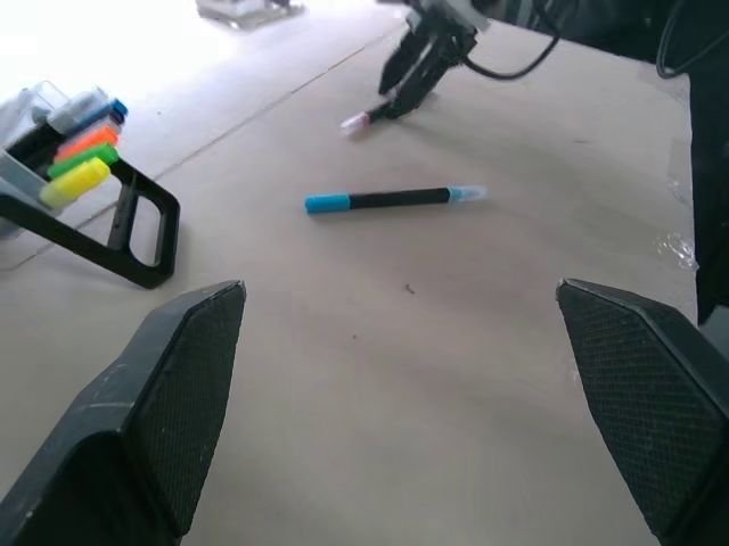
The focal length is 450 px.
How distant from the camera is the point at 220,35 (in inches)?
20.58

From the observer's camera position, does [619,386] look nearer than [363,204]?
Yes

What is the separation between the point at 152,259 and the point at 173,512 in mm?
228

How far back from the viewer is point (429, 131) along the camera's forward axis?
1.348 ft

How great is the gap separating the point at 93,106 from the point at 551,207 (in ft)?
1.01

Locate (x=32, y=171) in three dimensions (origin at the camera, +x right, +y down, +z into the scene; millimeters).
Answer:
(-157, -51, 211)

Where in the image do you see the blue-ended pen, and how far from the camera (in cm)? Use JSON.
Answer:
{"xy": [392, 200], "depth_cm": 32.5}

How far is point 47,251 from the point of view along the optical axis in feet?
0.87

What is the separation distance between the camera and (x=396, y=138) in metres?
0.40

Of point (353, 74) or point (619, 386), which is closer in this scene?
point (619, 386)

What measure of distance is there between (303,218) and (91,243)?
130 millimetres

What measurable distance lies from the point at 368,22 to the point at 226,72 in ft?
0.82

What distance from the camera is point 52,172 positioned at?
0.21 m

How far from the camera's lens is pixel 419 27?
37.4 centimetres

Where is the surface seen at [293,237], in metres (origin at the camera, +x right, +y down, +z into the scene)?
(-0.047, -0.027, 0.298)

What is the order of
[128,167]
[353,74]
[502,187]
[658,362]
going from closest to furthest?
1. [658,362]
2. [128,167]
3. [502,187]
4. [353,74]

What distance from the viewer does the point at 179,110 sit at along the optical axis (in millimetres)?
396

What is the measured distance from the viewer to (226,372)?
0.286 ft

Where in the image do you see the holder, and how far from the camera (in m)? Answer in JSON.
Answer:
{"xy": [101, 205], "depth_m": 0.297}
